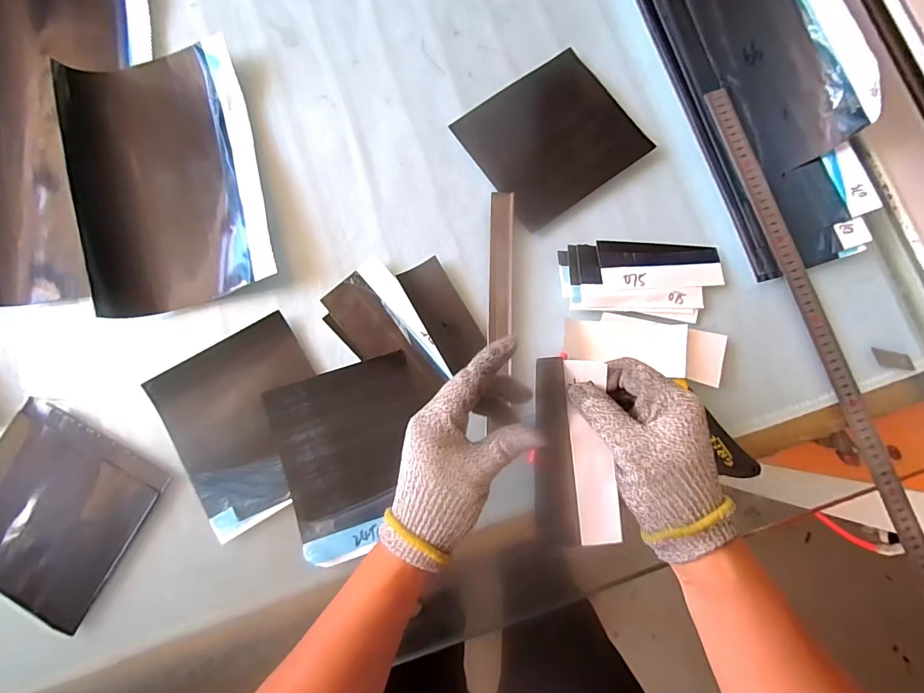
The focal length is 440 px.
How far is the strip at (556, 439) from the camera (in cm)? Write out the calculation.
Opposite edges: (541, 357), (559, 546)
True size ≈ 13.4 cm
Apparent size = √((559 − 541)² + (546 − 357)²) = 190 px
Distance = focal length × true size ÷ apparent size = 440 × 13.4 ÷ 190 = 31.0 cm
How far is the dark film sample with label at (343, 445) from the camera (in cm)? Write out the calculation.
Opposite edges: (319, 374), (366, 553)
True size ≈ 20.1 cm
Apparent size = √((366 − 319)² + (553 − 374)²) = 185 px
Distance = focal length × true size ÷ apparent size = 440 × 20.1 ÷ 185 = 47.8 cm
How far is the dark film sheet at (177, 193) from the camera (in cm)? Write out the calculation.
Opposite edges: (142, 63), (188, 307)
True size ≈ 27.8 cm
Apparent size = √((188 − 142)² + (307 − 63)²) = 248 px
Distance = focal length × true size ÷ apparent size = 440 × 27.8 ÷ 248 = 49.3 cm
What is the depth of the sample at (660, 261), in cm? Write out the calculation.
Opposite edges: (598, 264), (721, 264)
True size ≈ 14.1 cm
Apparent size = 721 − 598 = 123 px
Distance = focal length × true size ÷ apparent size = 440 × 14.1 ÷ 123 = 50.4 cm
